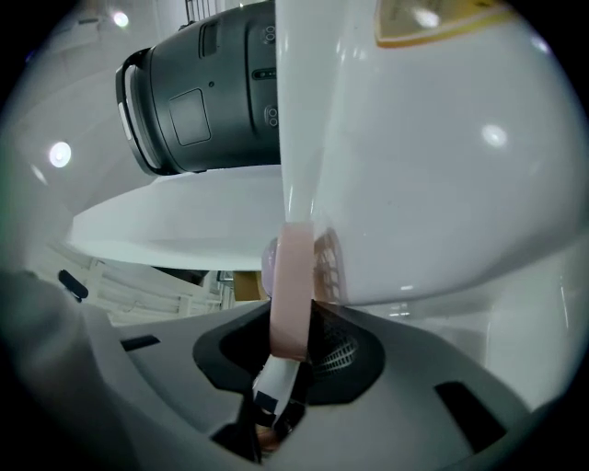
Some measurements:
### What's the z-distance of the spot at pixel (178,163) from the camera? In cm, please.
Roughly 38.2 cm.

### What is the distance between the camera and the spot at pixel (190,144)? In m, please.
Roughly 0.338 m.

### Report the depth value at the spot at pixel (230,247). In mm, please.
Roughly 275 mm.

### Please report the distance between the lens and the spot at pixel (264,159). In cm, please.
Roughly 40.8 cm.

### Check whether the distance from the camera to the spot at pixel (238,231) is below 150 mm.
No.

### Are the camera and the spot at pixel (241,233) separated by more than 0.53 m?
No.

